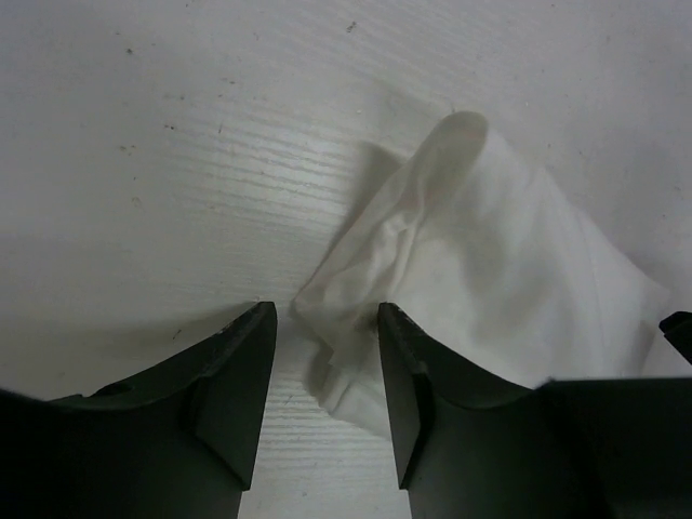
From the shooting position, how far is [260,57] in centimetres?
14.4

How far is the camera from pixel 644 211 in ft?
0.79

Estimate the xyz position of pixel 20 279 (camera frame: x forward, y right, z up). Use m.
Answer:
(0.123, -0.093, -0.004)

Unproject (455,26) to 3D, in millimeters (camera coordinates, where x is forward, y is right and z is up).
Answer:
(176, 50, 100)

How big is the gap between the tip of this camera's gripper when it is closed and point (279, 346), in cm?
2.3

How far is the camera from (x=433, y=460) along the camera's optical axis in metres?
0.06

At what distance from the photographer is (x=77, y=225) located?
0.13 meters

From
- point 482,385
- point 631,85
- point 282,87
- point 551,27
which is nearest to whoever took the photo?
point 482,385

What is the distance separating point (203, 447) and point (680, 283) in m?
0.30

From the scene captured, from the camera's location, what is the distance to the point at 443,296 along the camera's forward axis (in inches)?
6.33

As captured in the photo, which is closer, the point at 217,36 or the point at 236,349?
the point at 236,349

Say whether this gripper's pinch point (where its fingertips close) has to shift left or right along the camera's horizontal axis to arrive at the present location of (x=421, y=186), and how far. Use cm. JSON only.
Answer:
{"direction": "right", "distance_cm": 3.4}

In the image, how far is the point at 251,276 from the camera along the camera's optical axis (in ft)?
0.49

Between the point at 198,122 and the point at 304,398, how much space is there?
0.351 feet

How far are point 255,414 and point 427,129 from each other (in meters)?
0.13

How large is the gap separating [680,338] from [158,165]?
0.22 metres

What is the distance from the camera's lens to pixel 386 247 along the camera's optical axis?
15.0cm

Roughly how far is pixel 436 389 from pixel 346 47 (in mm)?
134

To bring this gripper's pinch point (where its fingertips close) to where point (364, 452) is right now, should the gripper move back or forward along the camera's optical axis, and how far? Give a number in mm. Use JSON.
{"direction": "forward", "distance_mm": 28}

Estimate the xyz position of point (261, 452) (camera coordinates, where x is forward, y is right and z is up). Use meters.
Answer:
(0.158, -0.029, -0.071)

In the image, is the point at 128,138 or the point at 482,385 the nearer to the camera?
the point at 482,385

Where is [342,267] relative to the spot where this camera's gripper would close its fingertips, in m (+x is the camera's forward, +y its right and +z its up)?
(0.007, 0.006, 0.016)

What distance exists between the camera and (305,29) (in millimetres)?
150

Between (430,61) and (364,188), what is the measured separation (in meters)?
0.06

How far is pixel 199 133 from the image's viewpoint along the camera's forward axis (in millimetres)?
139

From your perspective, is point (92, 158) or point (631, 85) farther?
point (631, 85)

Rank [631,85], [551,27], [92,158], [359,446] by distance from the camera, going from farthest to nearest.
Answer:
1. [631,85]
2. [551,27]
3. [359,446]
4. [92,158]
